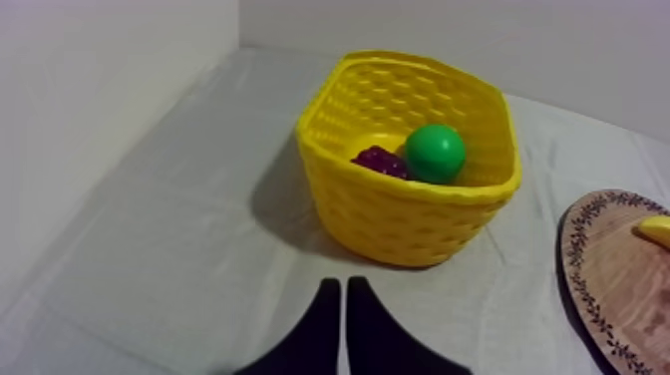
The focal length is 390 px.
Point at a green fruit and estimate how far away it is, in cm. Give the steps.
Location: (434, 145)
Edge pixels: (405, 154), (465, 154)
Size in pixels = 465 - 405 = 60 px
Actual size ≈ 6.9 cm
Depth = focal length × actual size / size in pixels = 390 × 6.9 / 60 = 44.9 cm
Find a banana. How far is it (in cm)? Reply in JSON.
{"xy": [654, 225], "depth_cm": 36.5}
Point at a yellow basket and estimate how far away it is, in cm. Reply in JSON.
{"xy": [403, 221], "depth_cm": 30.1}
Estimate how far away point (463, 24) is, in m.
0.602
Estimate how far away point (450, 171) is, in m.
0.414
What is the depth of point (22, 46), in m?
0.258
